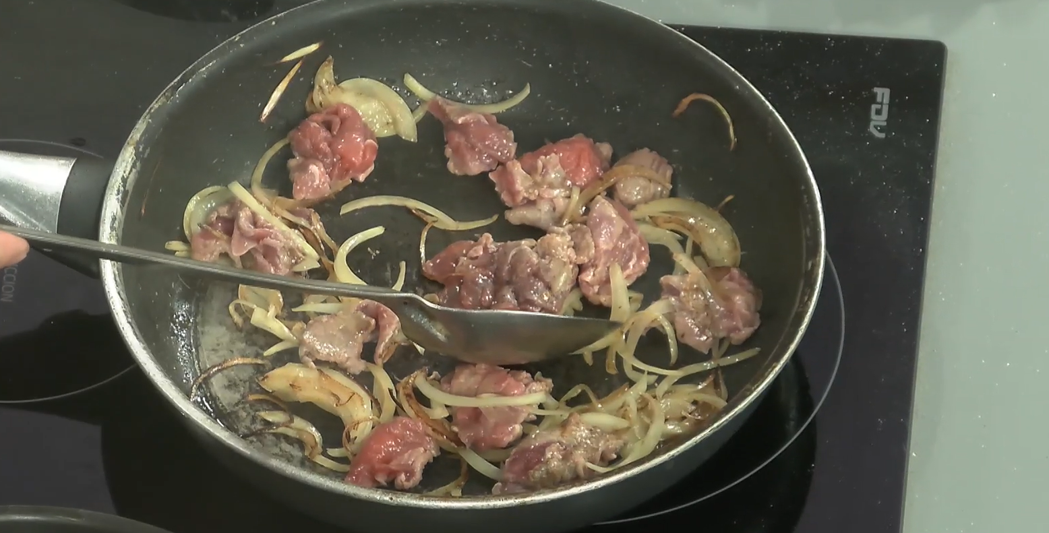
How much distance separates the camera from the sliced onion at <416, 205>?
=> 46.5 cm
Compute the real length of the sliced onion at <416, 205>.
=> 6.1 cm
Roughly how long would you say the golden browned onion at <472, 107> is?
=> 5.0 cm
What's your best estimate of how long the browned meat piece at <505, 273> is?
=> 5.8 cm
